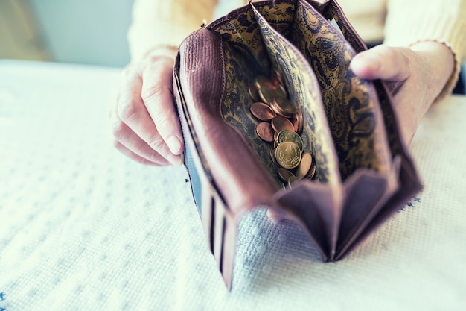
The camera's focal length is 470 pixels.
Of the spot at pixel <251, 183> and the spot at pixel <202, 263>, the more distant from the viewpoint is the spot at pixel <202, 263>.
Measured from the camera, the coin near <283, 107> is 342 mm away.
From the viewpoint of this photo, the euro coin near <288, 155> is 316 mm away.
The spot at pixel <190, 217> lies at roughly 349 mm from the camera.
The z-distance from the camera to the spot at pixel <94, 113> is 493 mm.
